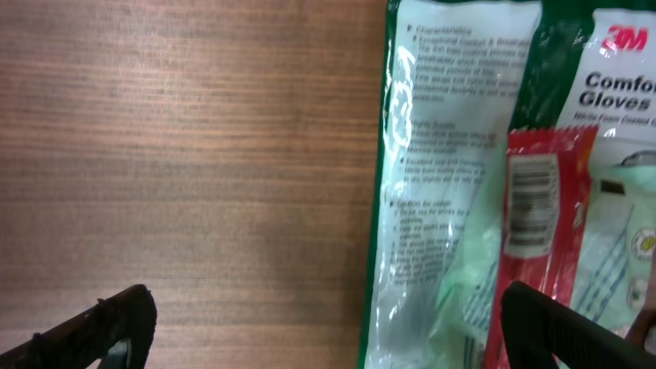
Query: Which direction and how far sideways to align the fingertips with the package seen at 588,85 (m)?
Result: 0.101m to the right.
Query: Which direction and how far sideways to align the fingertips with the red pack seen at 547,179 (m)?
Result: 0.066m to the right.
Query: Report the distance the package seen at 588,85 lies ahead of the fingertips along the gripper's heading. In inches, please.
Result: 2.4in.
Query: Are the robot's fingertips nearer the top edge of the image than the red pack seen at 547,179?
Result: No.
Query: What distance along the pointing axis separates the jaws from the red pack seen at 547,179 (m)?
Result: 0.019m.
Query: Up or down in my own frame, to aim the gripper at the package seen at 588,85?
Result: Up.
